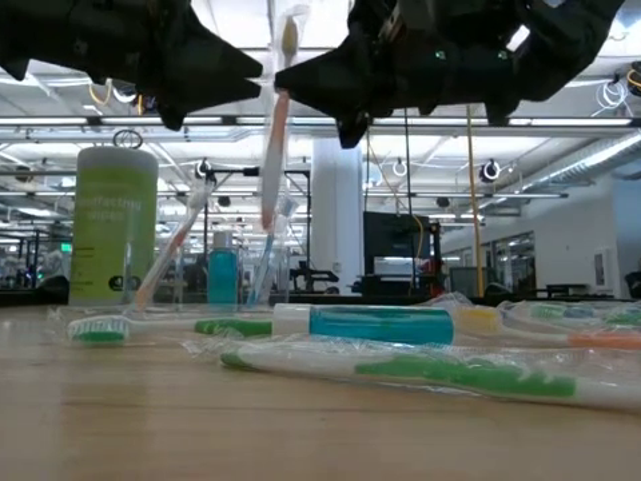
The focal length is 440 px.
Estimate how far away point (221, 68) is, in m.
0.347
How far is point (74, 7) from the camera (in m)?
0.345
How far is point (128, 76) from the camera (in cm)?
36.5
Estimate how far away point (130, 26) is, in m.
0.290
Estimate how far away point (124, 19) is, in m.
0.284
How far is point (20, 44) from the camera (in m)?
0.355
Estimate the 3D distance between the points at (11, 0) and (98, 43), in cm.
7.3
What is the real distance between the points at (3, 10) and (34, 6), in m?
0.025
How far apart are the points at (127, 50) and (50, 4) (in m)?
0.069
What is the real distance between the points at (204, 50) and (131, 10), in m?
0.075
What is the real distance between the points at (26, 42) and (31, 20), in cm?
1.9
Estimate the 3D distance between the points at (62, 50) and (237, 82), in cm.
14.3
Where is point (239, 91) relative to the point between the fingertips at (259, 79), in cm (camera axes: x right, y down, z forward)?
-1.9, 0.6, 1.3
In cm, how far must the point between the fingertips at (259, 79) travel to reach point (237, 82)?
2.7
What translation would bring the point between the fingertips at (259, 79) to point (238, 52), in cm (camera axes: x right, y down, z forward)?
-1.5, -1.3, -2.4
